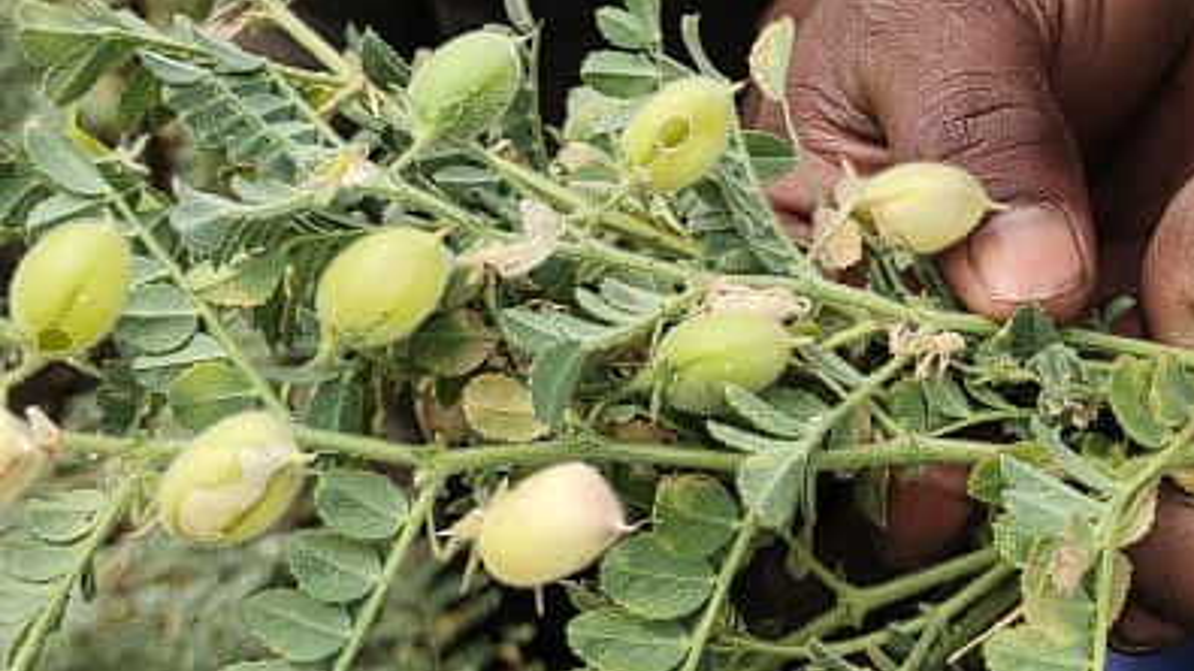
Edge to edge, the chickpea pod @ (548,527) spans 0.015 meters.
The estimated depth of the chickpea pod @ (548,527) from the camera is 0.489 meters.
The range from the camera to the green chickpea pod @ (231,482) is 0.476 meters.
The physical width of the green chickpea pod @ (231,482) comes out to 0.016 meters.
The distance from the chickpea pod @ (548,527) to the green chickpea pod @ (231,482) is 0.047 meters.
